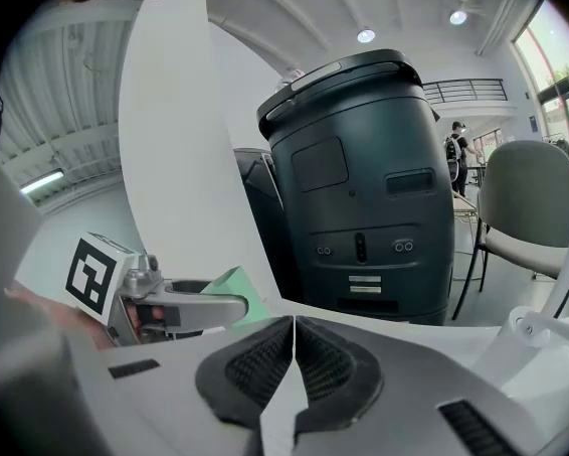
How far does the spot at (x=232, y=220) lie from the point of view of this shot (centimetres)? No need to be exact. Approximately 33 centimetres.
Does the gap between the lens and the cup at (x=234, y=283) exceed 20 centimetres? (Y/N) N.
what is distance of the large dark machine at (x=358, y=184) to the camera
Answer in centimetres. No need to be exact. The depth is 35 centimetres.
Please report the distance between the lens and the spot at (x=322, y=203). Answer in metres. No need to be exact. Close to 0.42 metres.
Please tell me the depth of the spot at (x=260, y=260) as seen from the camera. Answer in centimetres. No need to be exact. That's 38 centimetres.
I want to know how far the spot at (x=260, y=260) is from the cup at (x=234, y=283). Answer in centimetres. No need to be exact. Straight line: 23 centimetres.
